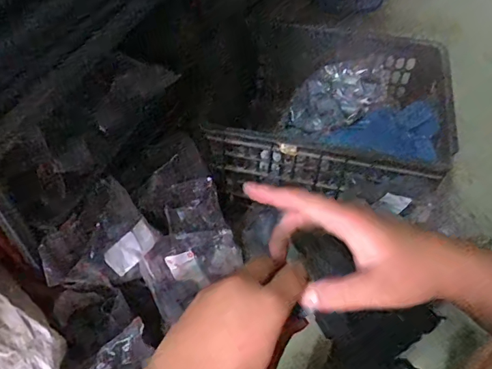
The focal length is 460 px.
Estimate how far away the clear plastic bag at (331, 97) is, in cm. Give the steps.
Opposite edges: (288, 112), (389, 77)
Physical span ≈ 24.1 cm
Span in the image = sqrt((389 - 288)^2 + (112 - 77)^2) = 107 px
Distance = focal length * physical span / span in the image = 460 * 24.1 / 107 = 103.6 cm
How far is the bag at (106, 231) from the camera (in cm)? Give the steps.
Opposite edges: (131, 199), (48, 286)
Physical span ≈ 18.8 cm
Span in the image = sqrt((131 - 48)^2 + (286 - 199)^2) = 120 px
Distance = focal length * physical span / span in the image = 460 * 18.8 / 120 = 72.1 cm
